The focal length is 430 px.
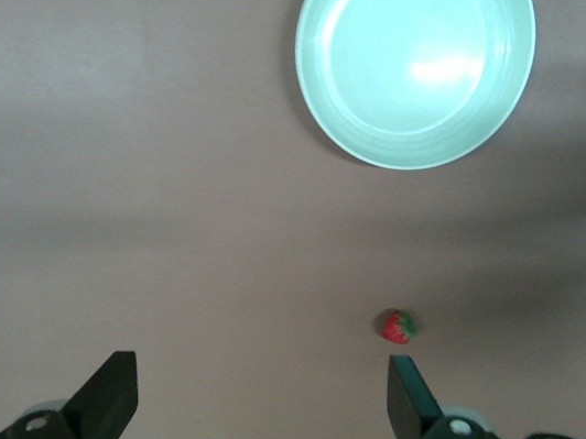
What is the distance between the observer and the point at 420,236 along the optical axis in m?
0.42

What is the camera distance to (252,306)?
0.44m

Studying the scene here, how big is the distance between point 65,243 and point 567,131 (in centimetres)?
49.5

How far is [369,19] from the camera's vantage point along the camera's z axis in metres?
0.36

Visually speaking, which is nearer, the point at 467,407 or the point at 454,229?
the point at 454,229

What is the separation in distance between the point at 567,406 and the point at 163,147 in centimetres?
52.4

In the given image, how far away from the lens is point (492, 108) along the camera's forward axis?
1.228 ft

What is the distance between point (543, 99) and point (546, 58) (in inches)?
1.39

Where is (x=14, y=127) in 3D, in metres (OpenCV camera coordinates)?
(-0.256, -0.085, 0.387)

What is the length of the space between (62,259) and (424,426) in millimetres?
409

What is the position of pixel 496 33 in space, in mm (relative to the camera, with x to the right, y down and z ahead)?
(175, -160, 364)

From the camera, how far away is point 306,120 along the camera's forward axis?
1.285 ft

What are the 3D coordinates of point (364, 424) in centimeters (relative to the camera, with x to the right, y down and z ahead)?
(8.1, 23.4, 48.7)

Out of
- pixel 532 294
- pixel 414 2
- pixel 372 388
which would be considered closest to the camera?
pixel 414 2

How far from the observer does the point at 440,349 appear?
46.2cm

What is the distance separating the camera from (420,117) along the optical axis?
38.6cm

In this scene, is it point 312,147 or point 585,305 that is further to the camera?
point 585,305

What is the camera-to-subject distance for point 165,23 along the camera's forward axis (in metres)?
0.36

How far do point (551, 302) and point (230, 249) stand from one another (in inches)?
13.37

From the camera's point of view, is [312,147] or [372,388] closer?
[312,147]

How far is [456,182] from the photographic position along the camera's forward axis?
0.41 meters

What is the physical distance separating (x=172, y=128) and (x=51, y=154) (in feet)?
0.39

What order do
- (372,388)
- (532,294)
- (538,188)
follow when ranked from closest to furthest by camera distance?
(538,188), (532,294), (372,388)
